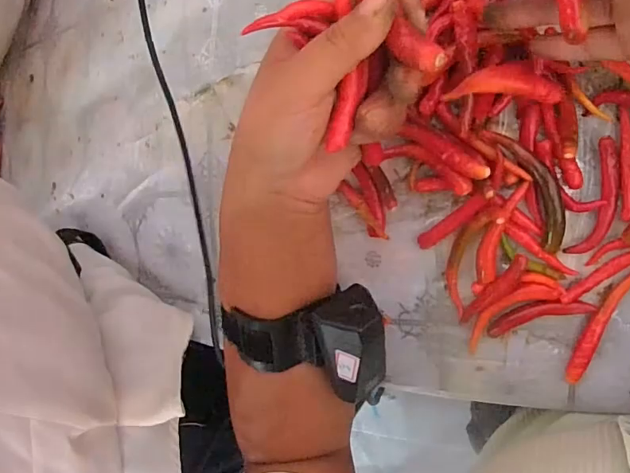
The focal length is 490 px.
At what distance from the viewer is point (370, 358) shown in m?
0.253

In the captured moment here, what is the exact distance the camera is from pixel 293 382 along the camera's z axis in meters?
0.283

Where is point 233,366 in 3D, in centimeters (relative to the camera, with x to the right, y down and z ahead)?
(-5.3, 7.9, 29.4)

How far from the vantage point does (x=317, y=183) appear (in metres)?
0.243

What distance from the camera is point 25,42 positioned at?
473 mm

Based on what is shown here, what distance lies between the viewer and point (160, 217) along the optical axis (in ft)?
1.232

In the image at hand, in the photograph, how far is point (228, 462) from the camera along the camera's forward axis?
1.267ft

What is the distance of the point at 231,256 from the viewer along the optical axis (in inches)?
10.07

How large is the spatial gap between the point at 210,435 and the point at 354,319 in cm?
21.3

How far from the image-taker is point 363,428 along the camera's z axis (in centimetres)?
115.3

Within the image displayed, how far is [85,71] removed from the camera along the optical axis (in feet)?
1.374

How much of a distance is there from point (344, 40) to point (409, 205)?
13.4cm

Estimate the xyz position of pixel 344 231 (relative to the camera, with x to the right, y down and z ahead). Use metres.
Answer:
(0.019, -0.003, 0.313)

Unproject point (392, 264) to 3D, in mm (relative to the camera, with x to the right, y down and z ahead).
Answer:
(48, 17, 302)
